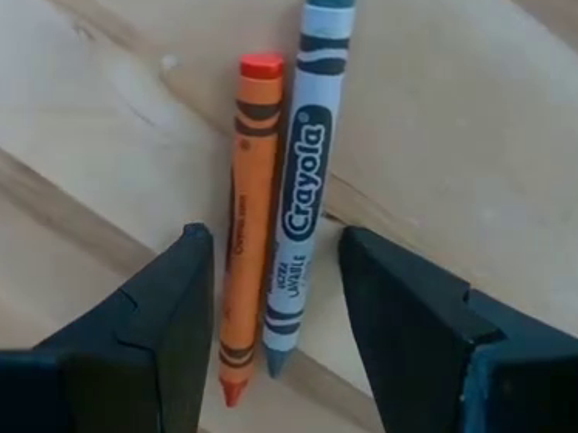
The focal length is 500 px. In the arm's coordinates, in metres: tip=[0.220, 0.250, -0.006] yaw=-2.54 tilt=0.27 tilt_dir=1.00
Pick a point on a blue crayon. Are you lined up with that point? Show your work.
Blue crayon: pixel (303, 167)
Spot straight below the gripper: (286, 244)
Error right in the image ≈ 0.003 m
Error up in the image ≈ 0.021 m
Image right, in the arm's axes = (cos(yaw), sin(yaw)) = (cos(-2.54), sin(-2.54)) = (-0.824, -0.566)
Image up, in the arm's axes = (-sin(yaw), cos(yaw)) = (0.566, -0.824)
Move = error right * image right + error up * image up = 0.003 * (-0.824, -0.566) + 0.021 * (0.566, -0.824) = (0.009, -0.019) m
Target = tip + move = (0.220, 0.250) + (0.009, -0.019) = (0.229, 0.231) m
Length of the move = sqrt(0.009^2 + (-0.019)^2) = 0.021 m
Lined up (within 0.02 m)? 0.021 >= 0.02, so no
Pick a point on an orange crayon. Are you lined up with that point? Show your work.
Orange crayon: pixel (244, 214)
Spot straight below the gripper: (286, 244)
Error right in the image ≈ -0.008 m
Error up in the image ≈ 0.009 m
Image right, in the arm's axes = (cos(yaw), sin(yaw)) = (cos(-2.54), sin(-2.54)) = (-0.824, -0.566)
Image up, in the arm's axes = (-sin(yaw), cos(yaw)) = (0.566, -0.824)
Move = error right * image right + error up * image up = -0.008 * (-0.824, -0.566) + 0.009 * (0.566, -0.824) = (0.012, -0.003) m
Target = tip + move = (0.220, 0.250) + (0.012, -0.003) = (0.232, 0.247) m
Length of the move = sqrt(0.012^2 + (-0.003)^2) = 0.012 m
Lined up (within 0.02 m)? 0.012 < 0.02, so yes
